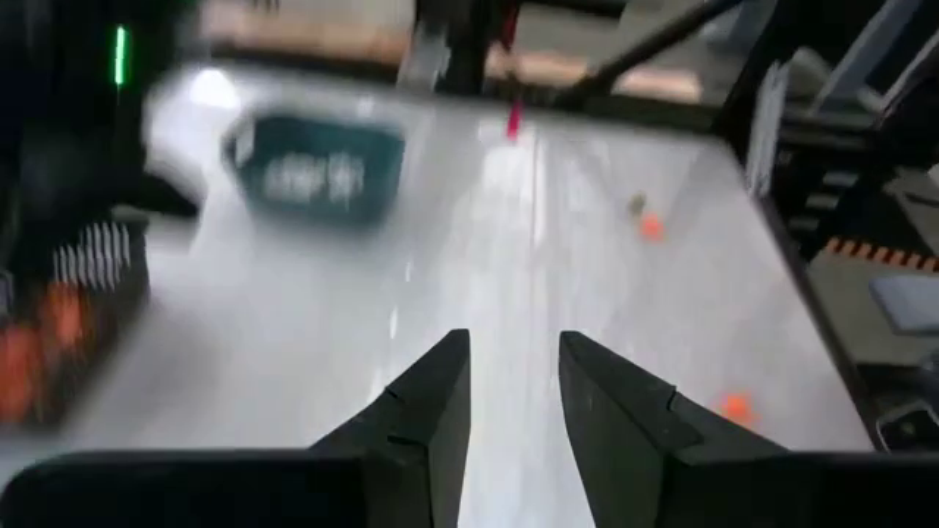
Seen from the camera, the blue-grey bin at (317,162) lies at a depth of 481 millimeters.
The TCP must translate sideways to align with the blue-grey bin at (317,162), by 170 millimeters left.
